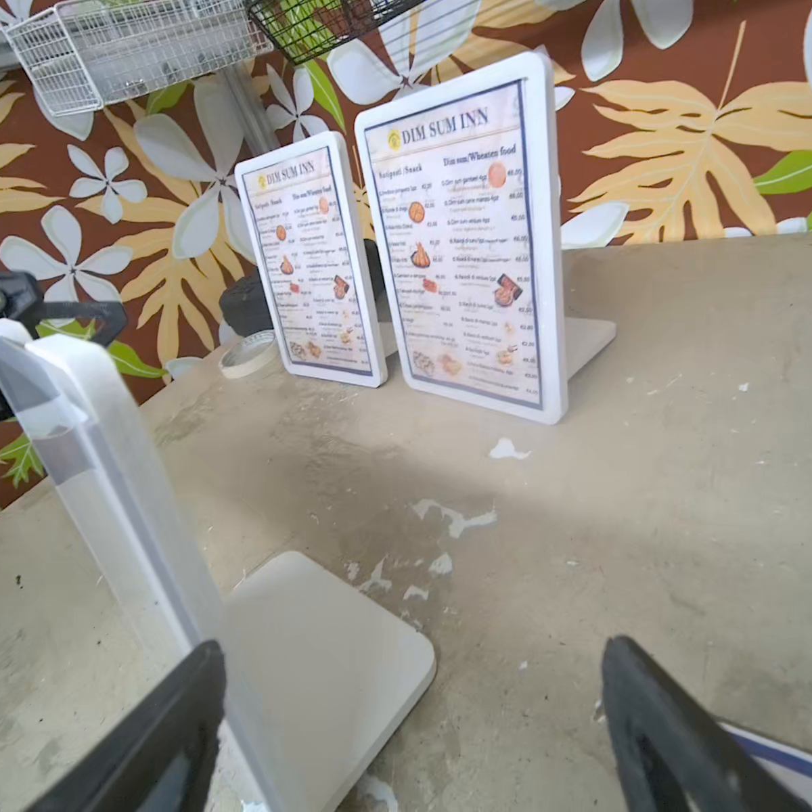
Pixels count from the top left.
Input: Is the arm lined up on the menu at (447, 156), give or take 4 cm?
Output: No.
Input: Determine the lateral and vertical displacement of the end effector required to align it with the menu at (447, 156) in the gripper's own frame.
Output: Right by 0.022 m; up by 0.090 m.
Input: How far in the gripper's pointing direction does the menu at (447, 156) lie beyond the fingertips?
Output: Around 0.287 m.
